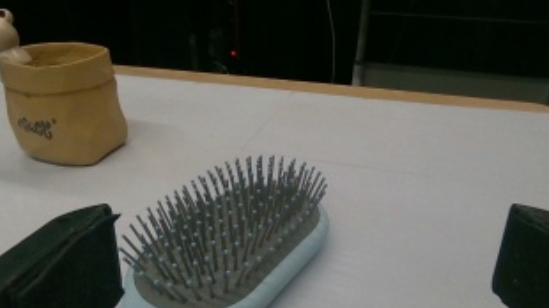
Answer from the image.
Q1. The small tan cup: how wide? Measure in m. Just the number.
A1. 0.080

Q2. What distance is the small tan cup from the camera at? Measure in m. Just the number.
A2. 0.274

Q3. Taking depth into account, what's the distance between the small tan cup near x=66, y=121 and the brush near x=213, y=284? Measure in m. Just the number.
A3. 0.191

